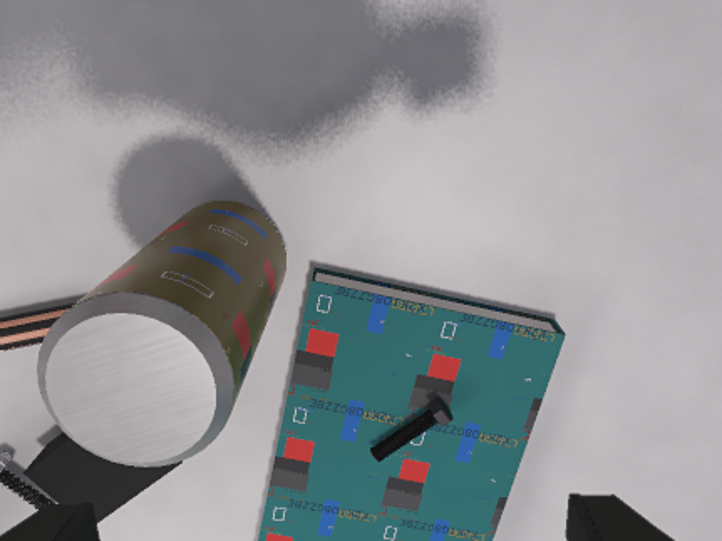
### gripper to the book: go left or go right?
right

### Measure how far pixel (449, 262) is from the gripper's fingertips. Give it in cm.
21.9

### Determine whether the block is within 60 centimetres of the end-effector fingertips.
yes

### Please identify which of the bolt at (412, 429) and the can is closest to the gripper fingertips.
can

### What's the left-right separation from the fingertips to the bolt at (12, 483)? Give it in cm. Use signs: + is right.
-17.9

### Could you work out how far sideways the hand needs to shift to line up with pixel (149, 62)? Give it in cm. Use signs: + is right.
-9.0

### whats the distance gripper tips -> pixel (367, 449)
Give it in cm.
22.2

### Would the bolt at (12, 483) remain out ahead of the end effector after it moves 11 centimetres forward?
yes

